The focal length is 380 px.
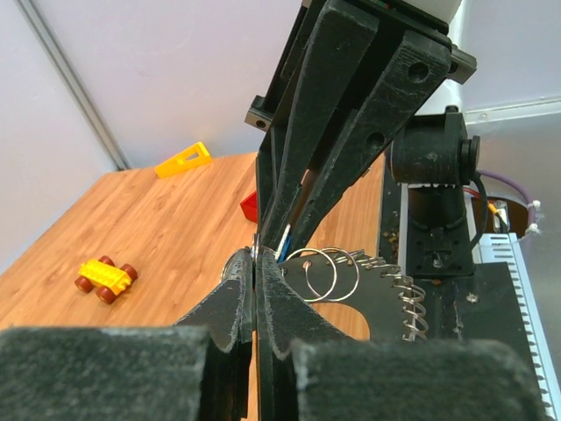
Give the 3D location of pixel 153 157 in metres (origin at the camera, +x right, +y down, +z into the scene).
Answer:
(-0.331, -0.138, 0.972)

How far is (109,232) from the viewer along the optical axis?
0.71 metres

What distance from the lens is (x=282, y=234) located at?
17.6cm

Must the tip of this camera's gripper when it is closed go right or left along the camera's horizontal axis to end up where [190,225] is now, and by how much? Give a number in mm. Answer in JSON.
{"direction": "left", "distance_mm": 147}

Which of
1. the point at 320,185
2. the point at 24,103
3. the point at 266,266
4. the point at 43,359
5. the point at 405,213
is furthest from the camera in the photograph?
the point at 24,103

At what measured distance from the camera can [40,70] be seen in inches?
31.91

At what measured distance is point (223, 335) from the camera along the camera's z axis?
0.07m

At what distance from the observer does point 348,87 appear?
0.16m

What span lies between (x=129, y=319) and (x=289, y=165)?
0.43m

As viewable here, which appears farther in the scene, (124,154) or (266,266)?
(124,154)

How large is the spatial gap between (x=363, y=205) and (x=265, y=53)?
14.65 inches

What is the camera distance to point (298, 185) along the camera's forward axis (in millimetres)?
173

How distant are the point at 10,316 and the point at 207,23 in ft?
2.06

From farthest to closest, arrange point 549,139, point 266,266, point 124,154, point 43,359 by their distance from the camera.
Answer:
point 124,154 > point 549,139 > point 266,266 > point 43,359

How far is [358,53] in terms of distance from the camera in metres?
0.15

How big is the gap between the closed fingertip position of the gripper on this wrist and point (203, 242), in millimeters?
470

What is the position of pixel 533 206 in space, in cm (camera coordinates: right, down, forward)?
(30.0, -0.5, 46.4)

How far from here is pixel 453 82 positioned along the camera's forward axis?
1.334 feet

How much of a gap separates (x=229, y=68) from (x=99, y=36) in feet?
0.98

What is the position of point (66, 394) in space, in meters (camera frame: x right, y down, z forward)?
(-0.017, 0.015, 0.030)

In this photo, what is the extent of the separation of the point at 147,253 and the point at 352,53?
0.55m

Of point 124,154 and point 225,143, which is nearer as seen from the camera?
point 225,143

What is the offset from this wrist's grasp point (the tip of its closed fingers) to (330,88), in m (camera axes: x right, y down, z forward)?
(0.030, -0.069, 0.009)

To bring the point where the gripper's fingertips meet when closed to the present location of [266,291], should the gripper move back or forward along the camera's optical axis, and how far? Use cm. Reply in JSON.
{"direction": "back", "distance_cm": 4.9}

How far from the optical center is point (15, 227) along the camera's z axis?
0.74 meters

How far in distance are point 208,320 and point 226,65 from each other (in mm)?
765
